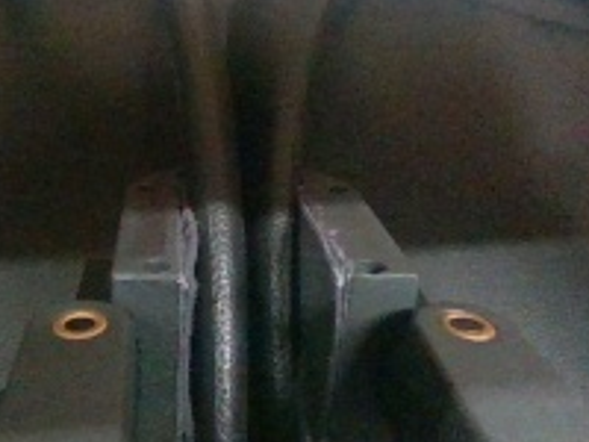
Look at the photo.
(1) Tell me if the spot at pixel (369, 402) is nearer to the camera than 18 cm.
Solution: yes
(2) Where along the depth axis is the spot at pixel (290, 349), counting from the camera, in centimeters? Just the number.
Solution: 9.3
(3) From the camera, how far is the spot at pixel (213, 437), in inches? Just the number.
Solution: 3.3
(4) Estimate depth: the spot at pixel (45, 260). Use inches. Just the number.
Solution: 4.6
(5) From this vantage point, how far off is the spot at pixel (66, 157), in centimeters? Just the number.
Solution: 13.2
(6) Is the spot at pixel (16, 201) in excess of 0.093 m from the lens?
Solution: yes
